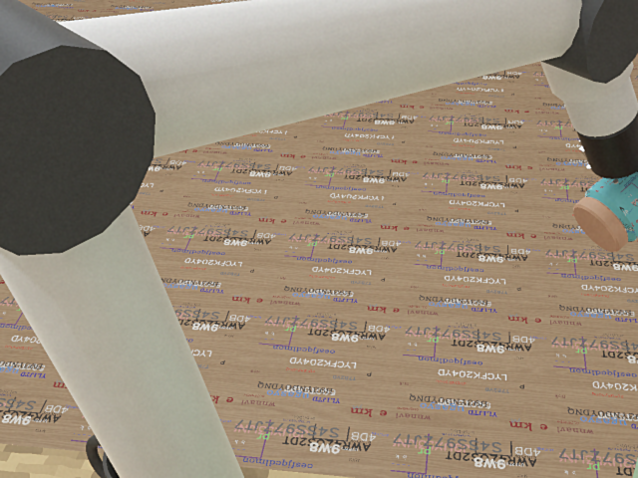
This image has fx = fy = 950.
What's the depth to the jar seen at (x=610, y=212)?
A) 88cm
B) 130cm
A) 88cm
Calculate the distance from the spot at pixel (x=81, y=458) to the jar seen at (x=610, y=212).
A) 83cm
B) 54cm
B) 54cm
How far from the spot at pixel (x=634, y=245) is the spot at pixel (x=48, y=77)?
A) 357cm
B) 102cm
C) 235cm
D) 155cm
C) 235cm
Which one is deeper in the image, the spot at pixel (x=344, y=40) or the spot at pixel (x=81, y=458)?
A) the spot at pixel (x=344, y=40)
B) the spot at pixel (x=81, y=458)
B) the spot at pixel (x=81, y=458)
The spot at pixel (x=134, y=15) and the spot at pixel (x=634, y=245): which of them is farther from the lens?
A) the spot at pixel (x=634, y=245)
B) the spot at pixel (x=134, y=15)
A) the spot at pixel (x=634, y=245)
